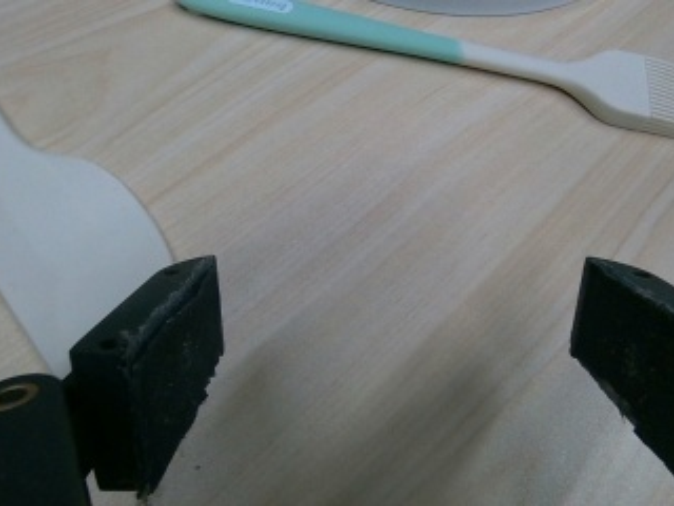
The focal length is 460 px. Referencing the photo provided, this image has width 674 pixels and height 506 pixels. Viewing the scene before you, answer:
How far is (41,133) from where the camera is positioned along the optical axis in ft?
0.487

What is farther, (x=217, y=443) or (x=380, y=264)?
(x=380, y=264)

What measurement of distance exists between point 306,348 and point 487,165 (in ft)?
0.275

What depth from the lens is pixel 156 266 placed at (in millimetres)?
130

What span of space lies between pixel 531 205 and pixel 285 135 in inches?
3.26

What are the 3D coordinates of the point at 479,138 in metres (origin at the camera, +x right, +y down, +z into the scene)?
(0.049, -0.039, 0.154)

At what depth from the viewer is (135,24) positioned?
0.170 m

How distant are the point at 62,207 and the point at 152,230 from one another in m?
0.028

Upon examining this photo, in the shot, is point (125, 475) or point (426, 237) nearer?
point (125, 475)

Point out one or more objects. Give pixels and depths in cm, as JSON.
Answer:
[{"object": "pale spatula", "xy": [60, 237], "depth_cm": 13.3}, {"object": "pastry brush", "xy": [639, 95], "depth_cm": 15.5}]

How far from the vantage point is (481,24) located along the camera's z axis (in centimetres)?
17.8

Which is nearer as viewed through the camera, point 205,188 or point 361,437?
point 361,437

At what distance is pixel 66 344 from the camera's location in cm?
12.0

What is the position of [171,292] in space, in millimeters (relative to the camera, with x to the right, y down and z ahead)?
(-28, 7, 79)

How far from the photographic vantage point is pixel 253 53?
16.6 cm

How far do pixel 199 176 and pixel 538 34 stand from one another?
0.142 m

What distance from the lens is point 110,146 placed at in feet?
0.482

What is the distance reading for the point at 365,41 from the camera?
0.166 m
